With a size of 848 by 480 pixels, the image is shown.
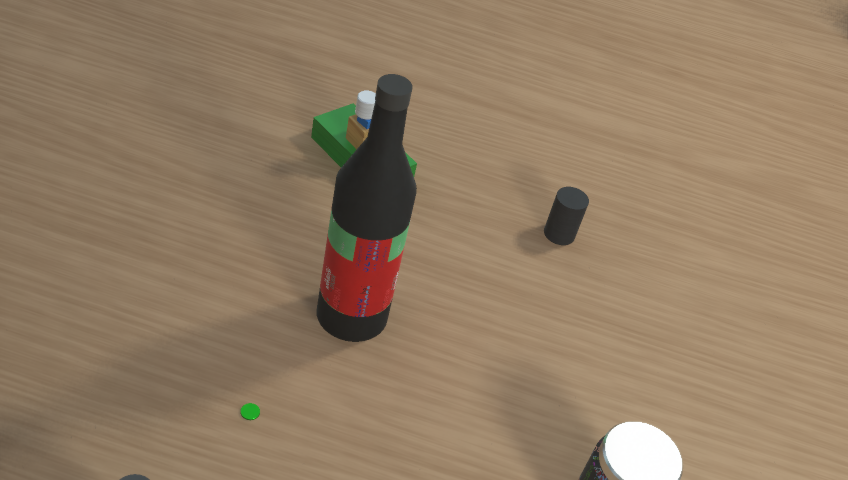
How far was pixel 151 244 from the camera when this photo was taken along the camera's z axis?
3.551 feet

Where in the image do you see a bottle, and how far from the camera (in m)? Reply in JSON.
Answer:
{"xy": [369, 222], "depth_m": 0.915}

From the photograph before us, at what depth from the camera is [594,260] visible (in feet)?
3.886

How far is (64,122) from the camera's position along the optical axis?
119.5cm

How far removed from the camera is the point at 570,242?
3.920 ft

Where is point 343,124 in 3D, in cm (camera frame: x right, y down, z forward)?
(-9.9, -14.2, 123.0)

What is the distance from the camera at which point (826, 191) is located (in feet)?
4.459

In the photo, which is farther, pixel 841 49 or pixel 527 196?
pixel 841 49

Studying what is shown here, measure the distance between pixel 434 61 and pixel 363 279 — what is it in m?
0.537

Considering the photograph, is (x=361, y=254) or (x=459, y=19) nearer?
(x=361, y=254)

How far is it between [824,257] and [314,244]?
641 millimetres

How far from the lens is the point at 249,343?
1012 millimetres

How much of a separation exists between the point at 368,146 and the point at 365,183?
0.110ft

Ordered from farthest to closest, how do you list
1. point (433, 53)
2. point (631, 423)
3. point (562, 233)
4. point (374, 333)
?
1. point (433, 53)
2. point (562, 233)
3. point (374, 333)
4. point (631, 423)

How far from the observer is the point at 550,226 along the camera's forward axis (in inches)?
46.66

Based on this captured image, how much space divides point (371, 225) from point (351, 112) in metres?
0.364

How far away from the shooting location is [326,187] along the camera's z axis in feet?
3.916

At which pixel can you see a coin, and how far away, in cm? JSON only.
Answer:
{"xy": [250, 411], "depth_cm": 95.3}

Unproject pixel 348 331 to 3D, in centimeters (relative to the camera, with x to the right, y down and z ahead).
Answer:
(-7.7, 9.3, 102.4)
